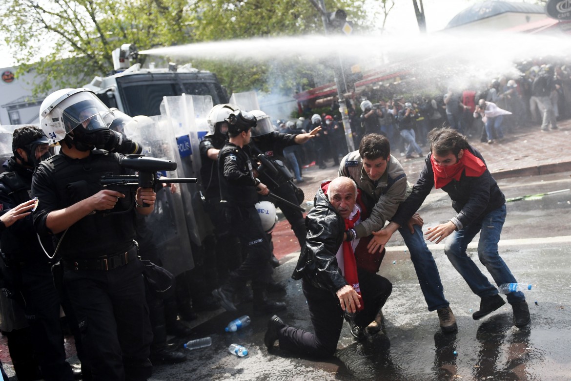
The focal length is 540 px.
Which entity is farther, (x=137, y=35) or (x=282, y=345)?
(x=137, y=35)

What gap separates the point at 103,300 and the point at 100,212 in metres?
0.52

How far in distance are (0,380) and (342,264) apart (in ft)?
7.25

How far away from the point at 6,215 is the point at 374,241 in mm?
2475

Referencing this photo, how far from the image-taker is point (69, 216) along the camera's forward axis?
304 cm

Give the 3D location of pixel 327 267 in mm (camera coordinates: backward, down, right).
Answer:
(-3529, 503, 271)

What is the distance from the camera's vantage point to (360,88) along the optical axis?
21.7m

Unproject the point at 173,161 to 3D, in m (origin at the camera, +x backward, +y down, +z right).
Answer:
(-3.25, -0.17, -0.67)

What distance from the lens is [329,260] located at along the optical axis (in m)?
3.56

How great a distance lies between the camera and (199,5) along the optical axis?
64.8 ft

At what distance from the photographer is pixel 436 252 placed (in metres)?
5.84

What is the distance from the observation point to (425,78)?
19.7 meters

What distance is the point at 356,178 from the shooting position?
167 inches

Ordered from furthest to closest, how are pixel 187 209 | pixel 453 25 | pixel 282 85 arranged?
pixel 453 25, pixel 282 85, pixel 187 209

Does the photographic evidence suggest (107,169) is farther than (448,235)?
No

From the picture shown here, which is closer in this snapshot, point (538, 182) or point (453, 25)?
point (538, 182)

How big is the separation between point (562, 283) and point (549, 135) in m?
10.1

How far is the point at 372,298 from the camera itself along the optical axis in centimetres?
403

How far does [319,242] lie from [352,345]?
0.98 metres

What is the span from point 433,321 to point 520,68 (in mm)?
15093

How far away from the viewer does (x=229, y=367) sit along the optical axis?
411 cm

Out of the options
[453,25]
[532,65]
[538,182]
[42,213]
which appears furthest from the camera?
[453,25]

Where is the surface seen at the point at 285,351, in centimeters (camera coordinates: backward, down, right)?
(-417, 124, 0)
